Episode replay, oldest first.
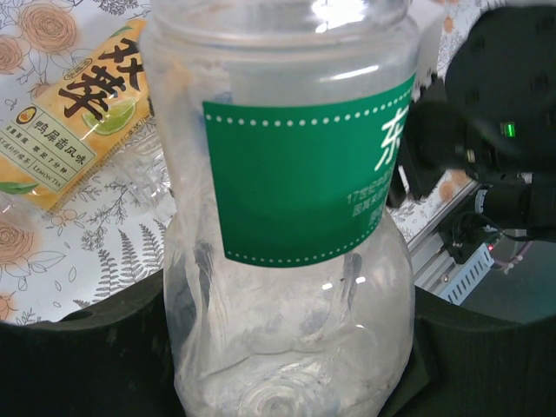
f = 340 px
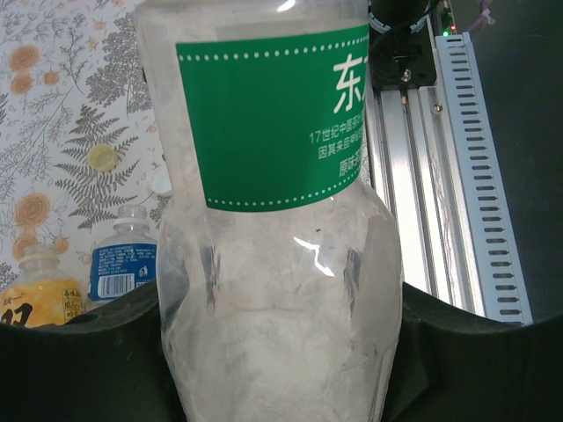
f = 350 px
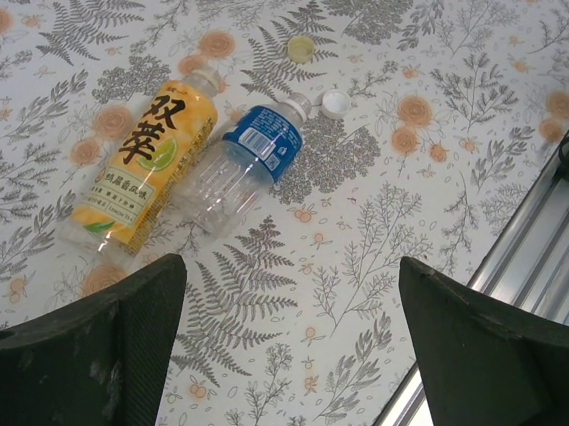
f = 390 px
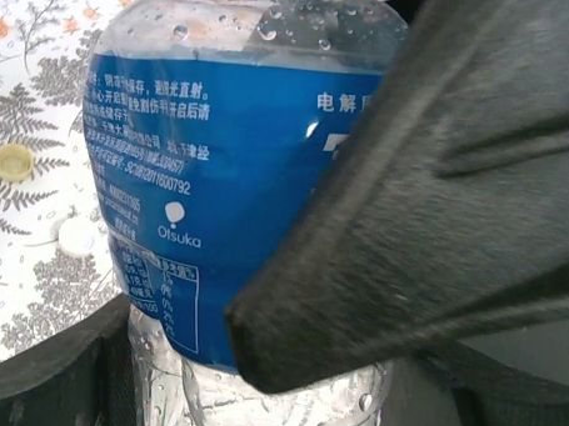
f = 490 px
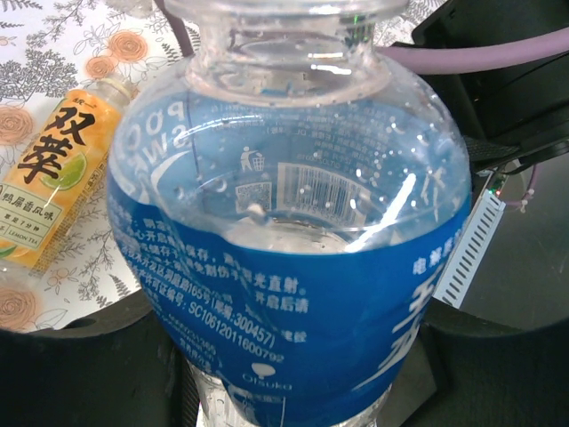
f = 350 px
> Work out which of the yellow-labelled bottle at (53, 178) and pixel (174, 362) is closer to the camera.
pixel (174, 362)
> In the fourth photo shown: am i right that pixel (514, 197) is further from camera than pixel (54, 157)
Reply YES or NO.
NO
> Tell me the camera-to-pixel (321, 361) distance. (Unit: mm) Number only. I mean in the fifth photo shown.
61
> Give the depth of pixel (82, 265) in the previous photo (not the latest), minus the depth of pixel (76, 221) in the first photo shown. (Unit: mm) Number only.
95
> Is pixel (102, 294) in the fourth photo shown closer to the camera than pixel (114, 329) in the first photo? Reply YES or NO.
NO
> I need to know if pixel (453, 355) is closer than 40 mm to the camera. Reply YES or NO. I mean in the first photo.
NO
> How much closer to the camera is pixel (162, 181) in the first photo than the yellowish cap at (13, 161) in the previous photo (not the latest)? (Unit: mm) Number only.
75
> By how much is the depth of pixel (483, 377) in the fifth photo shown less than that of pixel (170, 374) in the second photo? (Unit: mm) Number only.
30
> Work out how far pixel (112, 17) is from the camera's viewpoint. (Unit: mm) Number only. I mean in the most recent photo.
391
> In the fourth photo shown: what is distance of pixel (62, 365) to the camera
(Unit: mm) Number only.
79
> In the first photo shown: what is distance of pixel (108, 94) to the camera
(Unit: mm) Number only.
240
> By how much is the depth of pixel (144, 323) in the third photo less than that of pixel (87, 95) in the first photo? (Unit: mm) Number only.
123
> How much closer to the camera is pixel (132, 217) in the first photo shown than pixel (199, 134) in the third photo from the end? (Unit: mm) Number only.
61
